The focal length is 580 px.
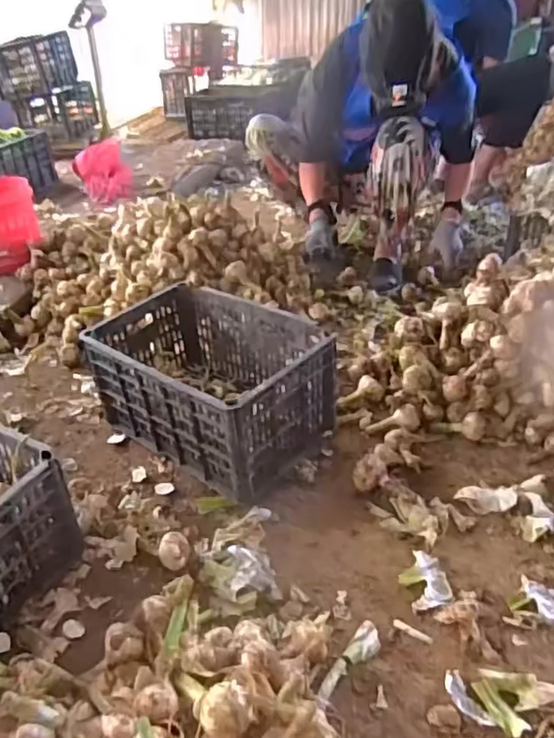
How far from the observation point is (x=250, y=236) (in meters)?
1.683

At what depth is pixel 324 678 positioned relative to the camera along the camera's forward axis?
29.54 inches

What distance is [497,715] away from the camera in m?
0.706

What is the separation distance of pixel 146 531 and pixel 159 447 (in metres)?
0.218

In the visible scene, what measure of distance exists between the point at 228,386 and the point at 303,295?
452mm

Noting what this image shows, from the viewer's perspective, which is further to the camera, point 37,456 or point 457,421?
point 457,421

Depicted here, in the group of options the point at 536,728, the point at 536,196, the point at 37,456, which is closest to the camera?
the point at 536,728

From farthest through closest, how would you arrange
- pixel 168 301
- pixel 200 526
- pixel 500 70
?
pixel 500 70 > pixel 168 301 > pixel 200 526

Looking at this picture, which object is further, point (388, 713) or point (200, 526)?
point (200, 526)

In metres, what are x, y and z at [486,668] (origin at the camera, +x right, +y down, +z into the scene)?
(0.277, 0.398, 0.749)

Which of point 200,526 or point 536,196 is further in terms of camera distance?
point 536,196

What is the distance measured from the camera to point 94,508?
981 mm

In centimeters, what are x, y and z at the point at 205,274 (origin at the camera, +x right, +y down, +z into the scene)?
(-19.6, -24.9, 158.4)

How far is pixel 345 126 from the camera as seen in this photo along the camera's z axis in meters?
1.666

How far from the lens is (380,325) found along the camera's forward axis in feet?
5.128

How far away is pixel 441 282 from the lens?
1748 mm

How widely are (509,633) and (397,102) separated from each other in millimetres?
1110

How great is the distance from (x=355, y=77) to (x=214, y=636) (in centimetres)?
138.7

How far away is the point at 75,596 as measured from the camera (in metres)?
0.869

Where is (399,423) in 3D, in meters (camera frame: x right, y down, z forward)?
(0.247, 0.115, 1.194)

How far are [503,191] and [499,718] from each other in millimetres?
1938

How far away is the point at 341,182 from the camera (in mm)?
1900

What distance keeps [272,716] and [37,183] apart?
2.329m
